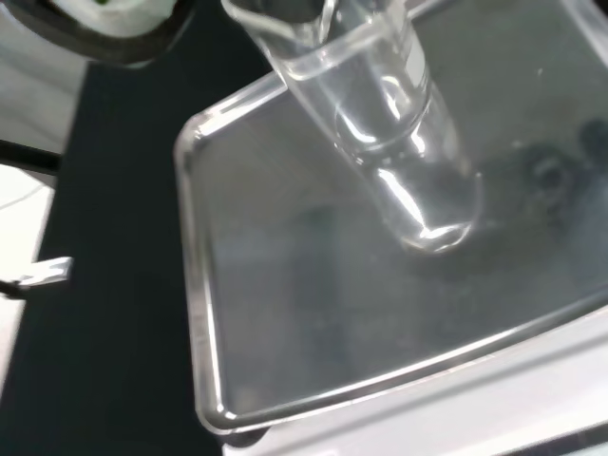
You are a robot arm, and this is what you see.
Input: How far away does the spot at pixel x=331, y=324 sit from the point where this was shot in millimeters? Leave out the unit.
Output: 214
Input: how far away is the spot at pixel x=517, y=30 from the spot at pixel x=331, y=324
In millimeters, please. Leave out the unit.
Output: 136
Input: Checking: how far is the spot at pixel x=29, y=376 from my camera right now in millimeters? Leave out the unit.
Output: 378
